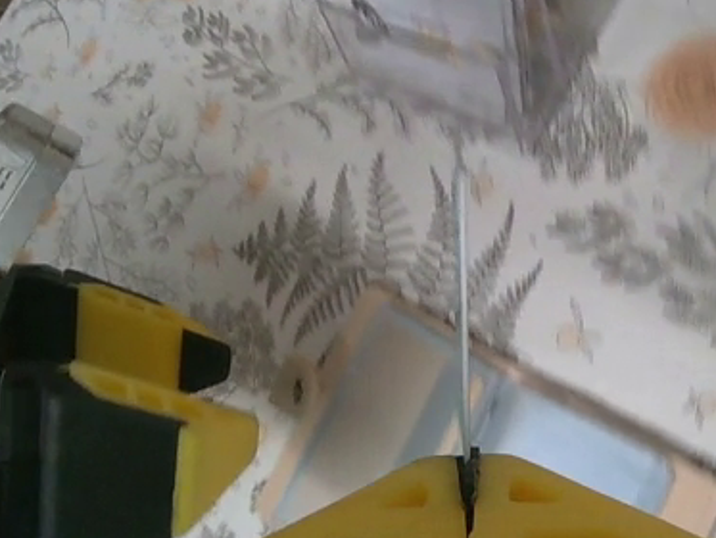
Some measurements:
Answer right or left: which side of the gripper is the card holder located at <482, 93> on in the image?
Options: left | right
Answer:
right
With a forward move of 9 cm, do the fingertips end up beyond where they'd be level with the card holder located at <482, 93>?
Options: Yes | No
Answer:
No
